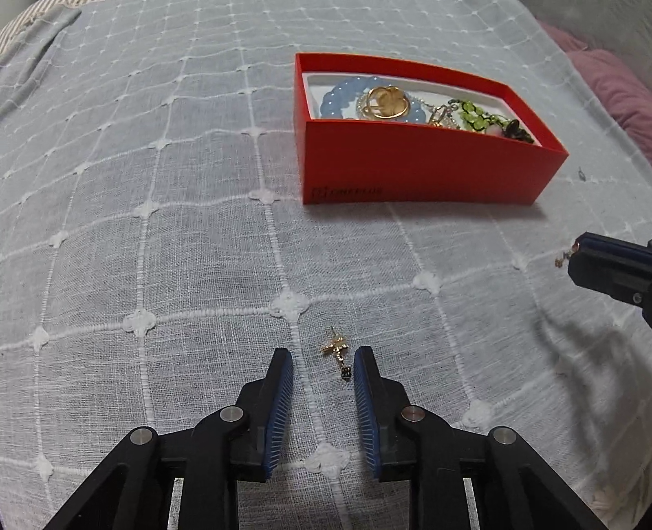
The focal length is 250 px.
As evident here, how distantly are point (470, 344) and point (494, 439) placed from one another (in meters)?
0.072

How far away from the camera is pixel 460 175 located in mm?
157

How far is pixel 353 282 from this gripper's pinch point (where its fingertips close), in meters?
0.034

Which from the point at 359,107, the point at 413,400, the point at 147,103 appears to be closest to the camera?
the point at 413,400

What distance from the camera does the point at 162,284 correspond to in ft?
0.410

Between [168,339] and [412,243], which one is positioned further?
[412,243]

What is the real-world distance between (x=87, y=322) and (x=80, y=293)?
0.019m

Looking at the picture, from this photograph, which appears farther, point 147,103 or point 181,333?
point 147,103

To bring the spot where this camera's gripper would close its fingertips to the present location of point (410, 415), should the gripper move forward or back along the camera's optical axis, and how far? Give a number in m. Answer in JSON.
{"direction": "back", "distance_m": 0.057}

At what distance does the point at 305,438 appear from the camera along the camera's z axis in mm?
99

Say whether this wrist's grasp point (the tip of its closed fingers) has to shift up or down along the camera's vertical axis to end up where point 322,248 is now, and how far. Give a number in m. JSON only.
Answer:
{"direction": "up", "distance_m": 0.048}

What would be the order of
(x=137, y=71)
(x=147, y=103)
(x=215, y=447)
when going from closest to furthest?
(x=215, y=447)
(x=147, y=103)
(x=137, y=71)

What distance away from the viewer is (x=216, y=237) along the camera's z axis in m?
0.143

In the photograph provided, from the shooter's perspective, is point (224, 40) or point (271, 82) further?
point (224, 40)

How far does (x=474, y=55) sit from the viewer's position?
0.377 m

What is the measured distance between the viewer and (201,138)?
0.185 metres

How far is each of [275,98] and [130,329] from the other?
0.210 metres

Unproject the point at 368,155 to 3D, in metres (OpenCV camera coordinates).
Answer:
(0.022, -0.059, 0.140)

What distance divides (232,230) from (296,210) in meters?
0.036

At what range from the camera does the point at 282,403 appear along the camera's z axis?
0.088 meters

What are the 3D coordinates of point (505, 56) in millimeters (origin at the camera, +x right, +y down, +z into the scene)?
(368, -444, 397)

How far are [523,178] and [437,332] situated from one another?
127 mm

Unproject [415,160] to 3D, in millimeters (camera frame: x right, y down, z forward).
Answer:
(48, -60, 145)

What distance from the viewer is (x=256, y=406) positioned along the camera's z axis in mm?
80

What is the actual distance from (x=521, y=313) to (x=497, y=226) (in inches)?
2.45

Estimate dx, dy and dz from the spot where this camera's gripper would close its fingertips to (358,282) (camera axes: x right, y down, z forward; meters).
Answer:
(0.016, -0.031, 0.008)

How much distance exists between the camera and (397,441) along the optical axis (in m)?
0.067
